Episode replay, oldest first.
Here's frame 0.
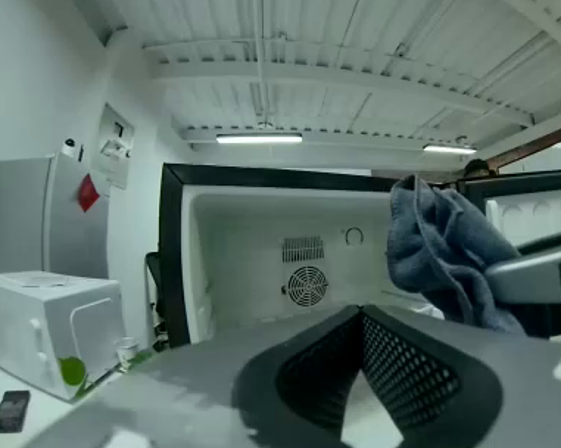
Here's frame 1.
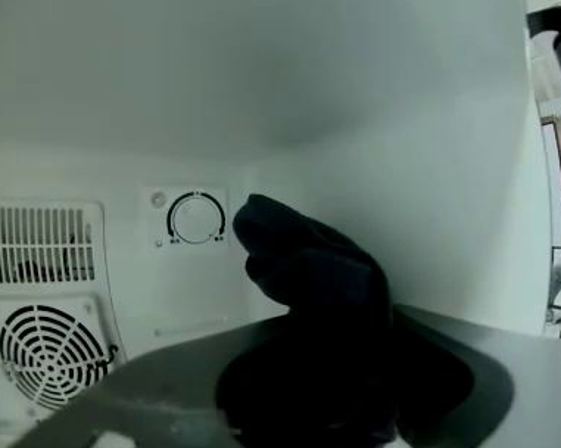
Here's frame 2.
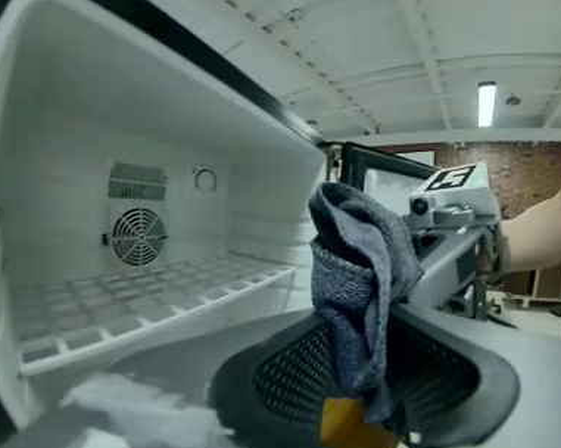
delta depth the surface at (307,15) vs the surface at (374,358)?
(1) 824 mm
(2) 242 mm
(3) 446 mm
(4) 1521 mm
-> 4
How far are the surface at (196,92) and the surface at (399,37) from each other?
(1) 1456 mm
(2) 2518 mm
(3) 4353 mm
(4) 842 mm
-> 2
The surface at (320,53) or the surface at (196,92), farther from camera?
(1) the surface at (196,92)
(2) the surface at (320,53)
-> 2
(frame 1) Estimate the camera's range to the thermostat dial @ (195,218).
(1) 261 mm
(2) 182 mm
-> 2
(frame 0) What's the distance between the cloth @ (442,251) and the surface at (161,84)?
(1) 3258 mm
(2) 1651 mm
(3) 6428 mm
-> 1
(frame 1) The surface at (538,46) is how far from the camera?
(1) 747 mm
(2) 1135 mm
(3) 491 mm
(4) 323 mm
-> 1
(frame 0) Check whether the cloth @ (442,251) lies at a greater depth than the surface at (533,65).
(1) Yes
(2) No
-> 2
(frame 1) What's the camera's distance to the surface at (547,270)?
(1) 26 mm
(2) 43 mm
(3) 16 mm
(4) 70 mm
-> 2
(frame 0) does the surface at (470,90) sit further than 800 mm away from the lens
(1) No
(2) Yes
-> 2
